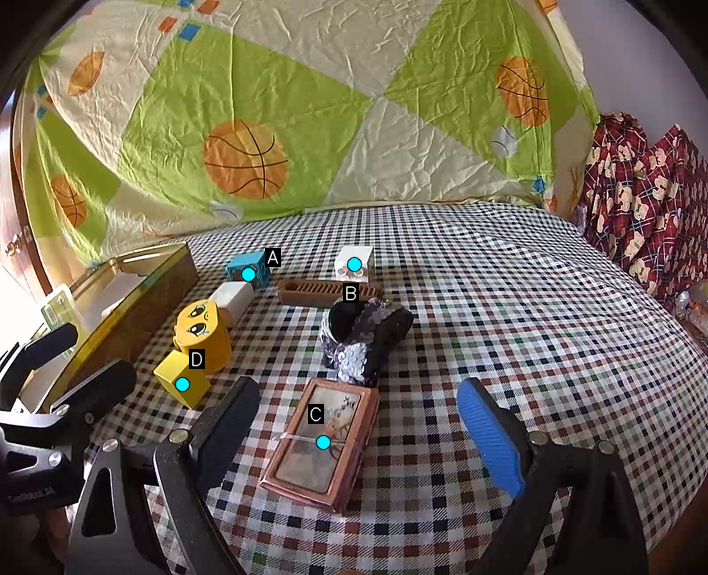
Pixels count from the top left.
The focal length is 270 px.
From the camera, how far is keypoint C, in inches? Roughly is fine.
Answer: Somewhere near 5 inches.
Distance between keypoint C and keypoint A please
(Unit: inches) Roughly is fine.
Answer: They're about 8 inches apart.
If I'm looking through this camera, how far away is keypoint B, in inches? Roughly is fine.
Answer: Its depth is about 10 inches.
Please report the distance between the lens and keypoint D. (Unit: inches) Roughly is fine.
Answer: Approximately 6 inches.
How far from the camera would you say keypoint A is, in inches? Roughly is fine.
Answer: I'd estimate 11 inches.
